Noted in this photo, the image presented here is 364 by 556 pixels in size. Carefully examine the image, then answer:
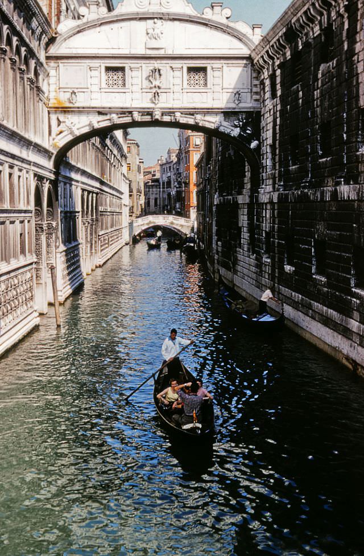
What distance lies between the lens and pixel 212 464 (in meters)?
10.7

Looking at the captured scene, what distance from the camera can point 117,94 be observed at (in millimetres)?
24625

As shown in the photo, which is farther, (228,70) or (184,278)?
(184,278)

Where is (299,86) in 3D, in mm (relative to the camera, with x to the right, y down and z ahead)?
(3837, -6262, 21031)

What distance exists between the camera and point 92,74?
80.3 ft

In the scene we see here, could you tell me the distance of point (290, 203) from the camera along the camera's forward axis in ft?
71.0

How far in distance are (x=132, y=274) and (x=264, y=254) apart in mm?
15511

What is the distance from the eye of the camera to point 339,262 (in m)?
16.9

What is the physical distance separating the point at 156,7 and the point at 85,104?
4.45 meters

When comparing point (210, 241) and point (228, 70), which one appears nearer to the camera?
point (228, 70)

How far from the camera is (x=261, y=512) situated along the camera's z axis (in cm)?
895

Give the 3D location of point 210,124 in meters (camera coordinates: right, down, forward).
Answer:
(1.09, -5.96, 25.00)

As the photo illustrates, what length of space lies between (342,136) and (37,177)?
10532mm

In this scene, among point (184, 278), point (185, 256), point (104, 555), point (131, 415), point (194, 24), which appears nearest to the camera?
point (104, 555)

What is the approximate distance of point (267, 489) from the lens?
31.7 ft

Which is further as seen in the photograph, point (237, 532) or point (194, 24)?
point (194, 24)

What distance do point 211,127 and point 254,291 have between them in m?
7.13

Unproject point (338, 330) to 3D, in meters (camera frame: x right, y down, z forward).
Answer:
(4.05, 1.35, 16.62)

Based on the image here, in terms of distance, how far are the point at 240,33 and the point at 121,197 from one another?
4727 cm

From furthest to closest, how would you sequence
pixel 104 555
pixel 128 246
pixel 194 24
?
pixel 128 246 > pixel 194 24 > pixel 104 555

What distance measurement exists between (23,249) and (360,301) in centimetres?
1027

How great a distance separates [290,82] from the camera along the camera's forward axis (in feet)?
72.2

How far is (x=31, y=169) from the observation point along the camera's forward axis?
20.7 m
